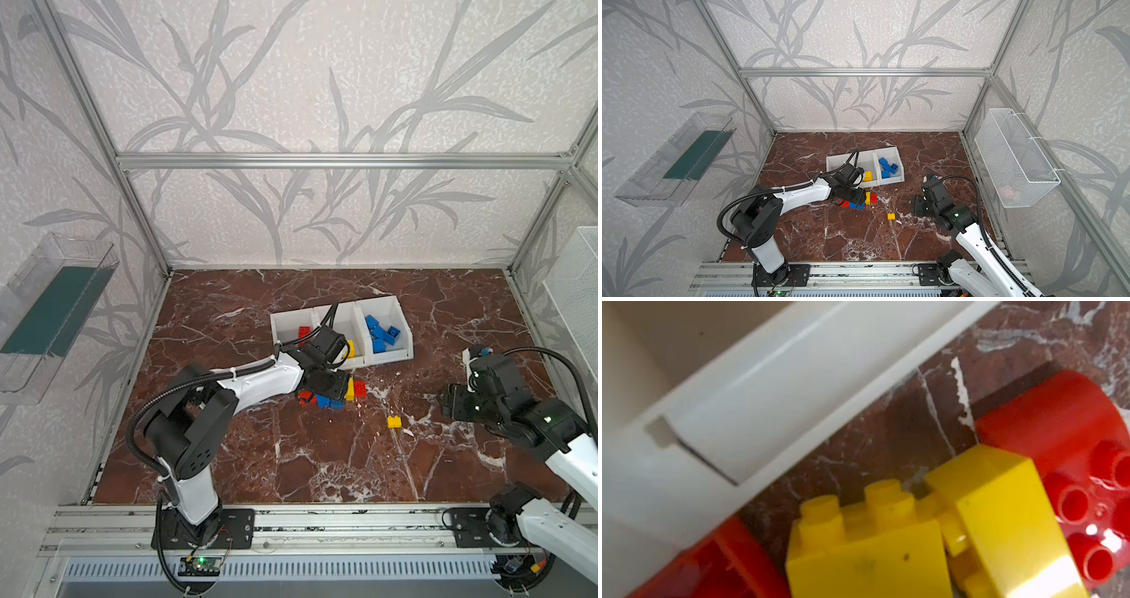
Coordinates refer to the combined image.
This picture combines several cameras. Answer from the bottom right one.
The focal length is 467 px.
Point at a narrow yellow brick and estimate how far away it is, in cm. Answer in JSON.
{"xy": [1023, 573], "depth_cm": 10.2}
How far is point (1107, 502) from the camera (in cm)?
12.1
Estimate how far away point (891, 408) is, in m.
0.126
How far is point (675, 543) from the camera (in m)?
0.085
